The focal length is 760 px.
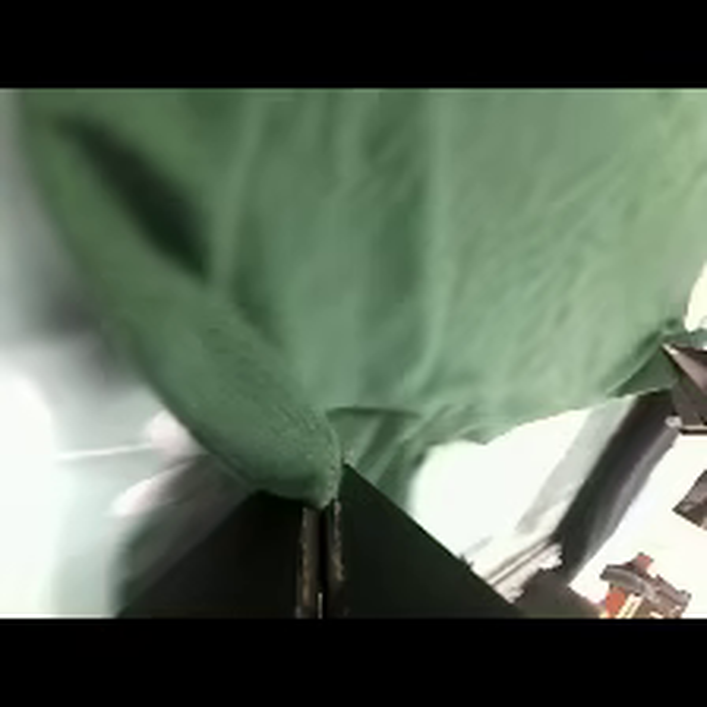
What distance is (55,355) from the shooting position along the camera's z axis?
5.78 inches

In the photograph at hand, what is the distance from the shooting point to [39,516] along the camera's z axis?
168mm

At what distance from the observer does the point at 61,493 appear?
169mm

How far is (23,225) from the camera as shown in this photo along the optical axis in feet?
0.421

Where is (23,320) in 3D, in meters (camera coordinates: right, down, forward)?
(-0.056, -0.008, 0.138)

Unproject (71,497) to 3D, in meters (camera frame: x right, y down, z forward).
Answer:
(-0.059, 0.030, 0.172)

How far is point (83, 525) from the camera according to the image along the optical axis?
7.12 inches

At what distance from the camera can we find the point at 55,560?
0.591 feet

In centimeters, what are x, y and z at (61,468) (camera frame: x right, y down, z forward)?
(-5.8, 2.2, 16.5)

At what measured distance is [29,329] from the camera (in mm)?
140

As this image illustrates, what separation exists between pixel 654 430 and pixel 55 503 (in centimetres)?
74.6

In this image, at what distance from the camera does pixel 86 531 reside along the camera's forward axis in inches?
7.20

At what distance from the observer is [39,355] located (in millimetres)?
144
